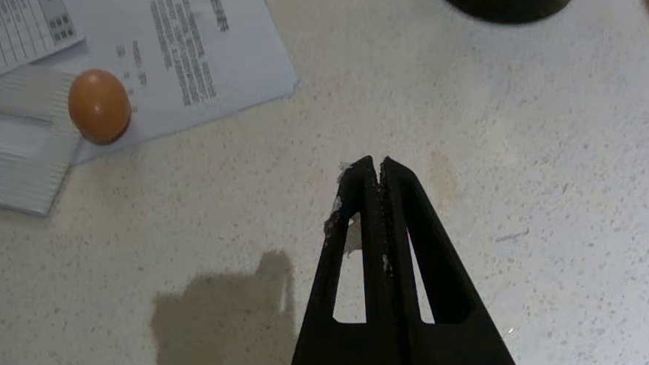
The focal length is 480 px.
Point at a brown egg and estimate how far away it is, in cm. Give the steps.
Location: (98, 101)
Opposite edges: (79, 76), (119, 136)
Apparent span = √((119 − 79)² + (136 − 76)²) = 72 px
Actual span ≈ 5.4 cm
Depth = focal length × actual span ÷ apparent span = 480 × 5.4 ÷ 72 = 36.0 cm
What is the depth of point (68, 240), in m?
0.373
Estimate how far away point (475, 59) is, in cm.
41.2
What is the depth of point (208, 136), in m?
0.398
